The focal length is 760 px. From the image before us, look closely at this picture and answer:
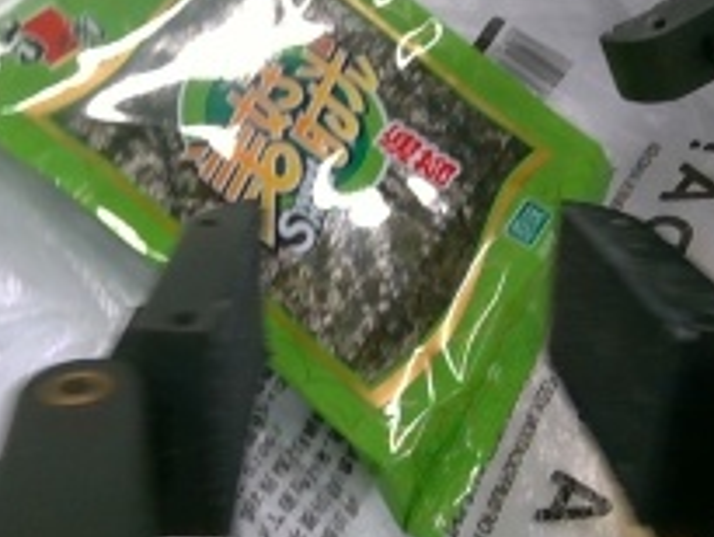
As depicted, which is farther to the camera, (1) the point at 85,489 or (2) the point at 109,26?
(2) the point at 109,26

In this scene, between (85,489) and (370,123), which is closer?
(85,489)

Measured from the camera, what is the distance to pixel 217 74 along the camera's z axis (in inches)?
6.81

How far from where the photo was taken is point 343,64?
0.615 ft

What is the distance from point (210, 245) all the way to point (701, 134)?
18.4cm

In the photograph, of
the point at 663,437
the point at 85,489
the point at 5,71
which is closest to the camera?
the point at 85,489

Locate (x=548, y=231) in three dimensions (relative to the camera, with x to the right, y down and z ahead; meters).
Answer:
(0.046, -0.009, 0.183)

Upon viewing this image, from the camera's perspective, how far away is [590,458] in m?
0.179

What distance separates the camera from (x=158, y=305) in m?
0.083

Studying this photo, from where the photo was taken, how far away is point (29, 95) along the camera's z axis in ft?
0.498

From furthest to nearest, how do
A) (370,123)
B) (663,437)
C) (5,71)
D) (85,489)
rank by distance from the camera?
(370,123) > (5,71) > (663,437) > (85,489)

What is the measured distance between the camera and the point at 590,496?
0.577ft

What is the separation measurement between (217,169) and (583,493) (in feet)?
0.363

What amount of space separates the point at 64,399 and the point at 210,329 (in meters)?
0.016

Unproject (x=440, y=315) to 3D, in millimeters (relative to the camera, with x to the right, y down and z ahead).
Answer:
(18, 10, 166)

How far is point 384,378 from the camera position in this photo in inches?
6.11

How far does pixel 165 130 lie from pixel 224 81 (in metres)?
0.020

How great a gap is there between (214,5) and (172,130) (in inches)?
1.49

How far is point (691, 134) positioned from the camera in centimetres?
23.0

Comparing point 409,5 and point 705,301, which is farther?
point 409,5

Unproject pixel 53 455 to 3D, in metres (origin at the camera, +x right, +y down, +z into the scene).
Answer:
(-0.026, 0.016, 0.064)

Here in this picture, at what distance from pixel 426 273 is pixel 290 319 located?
0.111 feet

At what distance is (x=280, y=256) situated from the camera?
0.160m
